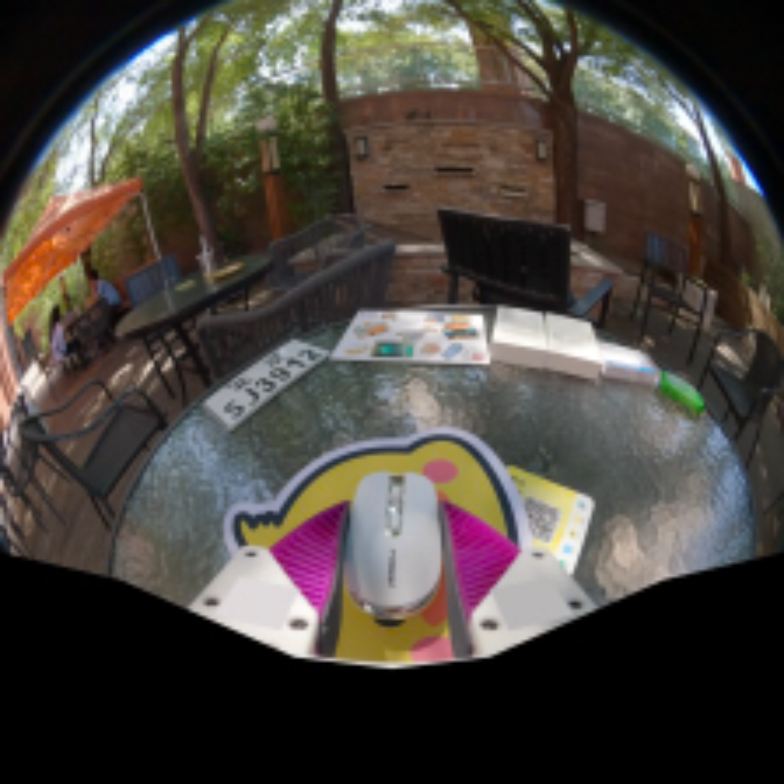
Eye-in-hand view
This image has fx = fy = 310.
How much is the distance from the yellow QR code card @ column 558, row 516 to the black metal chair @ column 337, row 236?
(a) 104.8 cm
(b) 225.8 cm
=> b
